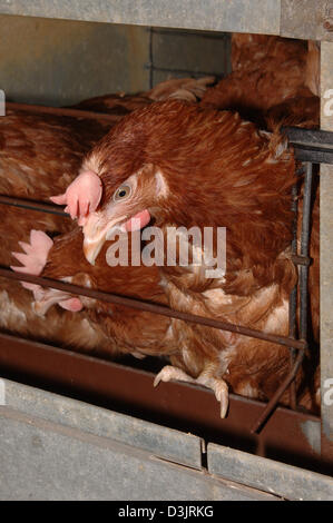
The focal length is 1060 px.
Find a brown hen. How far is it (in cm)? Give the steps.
Pixel: (208, 195)
Endpoints: (164, 104), (266, 397)
Size in pixels = sqrt((266 - 164)**2 + (397 - 104)**2) = 310 px
Actual size ~ 21.0 cm
Distance from the camera = focal length * actual size / size in pixels = 1060 * 21.0 / 310 = 71.8 cm
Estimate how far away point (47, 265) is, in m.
0.888
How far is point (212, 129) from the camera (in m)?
0.705
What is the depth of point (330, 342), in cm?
68.2
